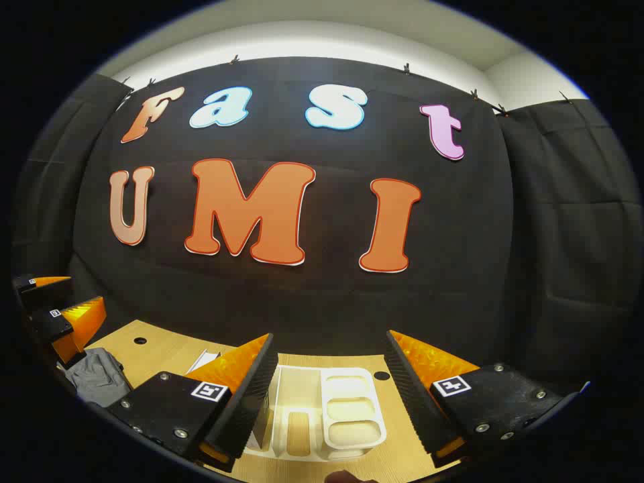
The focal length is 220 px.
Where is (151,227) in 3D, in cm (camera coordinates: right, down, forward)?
(-56.6, -5.9, 55.1)

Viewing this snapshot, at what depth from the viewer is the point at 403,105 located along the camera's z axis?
0.604m

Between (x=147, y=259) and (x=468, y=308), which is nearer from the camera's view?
(x=147, y=259)

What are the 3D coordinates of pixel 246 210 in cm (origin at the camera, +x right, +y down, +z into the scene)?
(-20.9, -9.9, 56.6)

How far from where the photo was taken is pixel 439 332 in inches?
27.20

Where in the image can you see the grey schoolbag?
[97,379]

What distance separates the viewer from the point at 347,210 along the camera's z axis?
0.602 m

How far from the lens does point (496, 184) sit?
26.42 inches

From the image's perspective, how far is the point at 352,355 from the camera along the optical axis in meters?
0.690

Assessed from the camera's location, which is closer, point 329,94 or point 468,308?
point 329,94

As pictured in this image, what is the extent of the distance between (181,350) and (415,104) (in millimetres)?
1344

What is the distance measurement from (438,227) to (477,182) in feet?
1.028

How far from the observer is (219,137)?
0.554 metres

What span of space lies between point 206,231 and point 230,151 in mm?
281

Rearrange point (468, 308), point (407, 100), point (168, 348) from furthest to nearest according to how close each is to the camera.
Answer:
point (468, 308) > point (407, 100) > point (168, 348)

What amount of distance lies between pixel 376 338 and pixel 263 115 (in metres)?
0.941

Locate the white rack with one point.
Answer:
(355, 410)

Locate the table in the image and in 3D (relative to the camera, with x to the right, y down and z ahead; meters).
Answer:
(162, 352), at (-0.559, 0.430, 0.492)

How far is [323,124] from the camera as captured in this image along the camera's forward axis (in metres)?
0.581

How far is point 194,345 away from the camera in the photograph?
60.9cm
